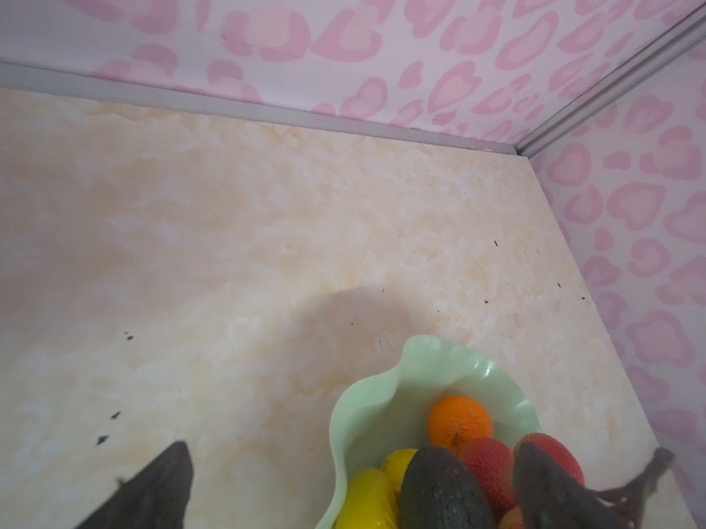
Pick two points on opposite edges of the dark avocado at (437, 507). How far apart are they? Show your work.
Real size ≈ 4.9 cm
Opposite edges: (399, 507), (490, 507)
Apparent size = 490 − 399 = 91 px
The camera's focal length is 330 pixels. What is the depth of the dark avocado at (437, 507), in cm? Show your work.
Distance = focal length × real size / apparent size = 330 × 4.9 / 91 = 17.8 cm
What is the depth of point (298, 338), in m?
0.258
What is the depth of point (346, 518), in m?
0.203
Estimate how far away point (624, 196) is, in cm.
56.2
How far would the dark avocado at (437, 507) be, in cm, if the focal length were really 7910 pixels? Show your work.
Distance = focal length × real size / apparent size = 7910 × 4.9 / 91 = 425.9 cm
